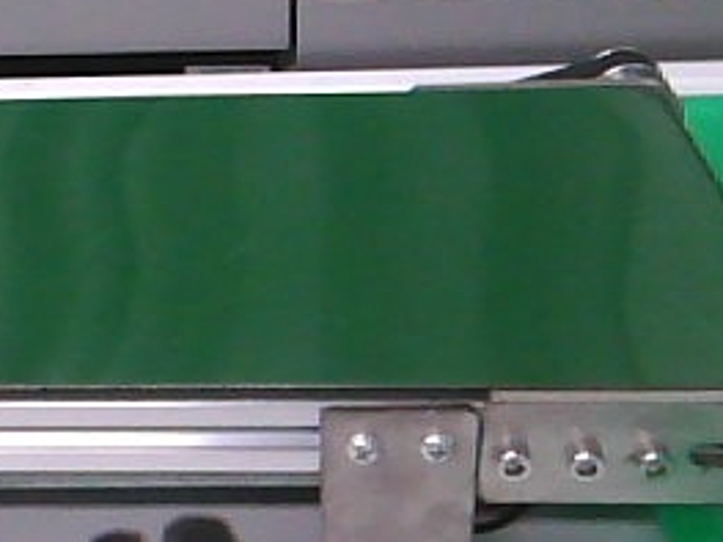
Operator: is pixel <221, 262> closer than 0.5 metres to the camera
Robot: Yes.
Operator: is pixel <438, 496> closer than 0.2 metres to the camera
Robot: No.
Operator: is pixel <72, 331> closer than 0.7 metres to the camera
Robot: Yes.
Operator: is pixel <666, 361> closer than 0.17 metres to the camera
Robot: No.
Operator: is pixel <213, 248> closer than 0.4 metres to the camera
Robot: Yes.
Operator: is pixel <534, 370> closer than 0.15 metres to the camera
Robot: No.
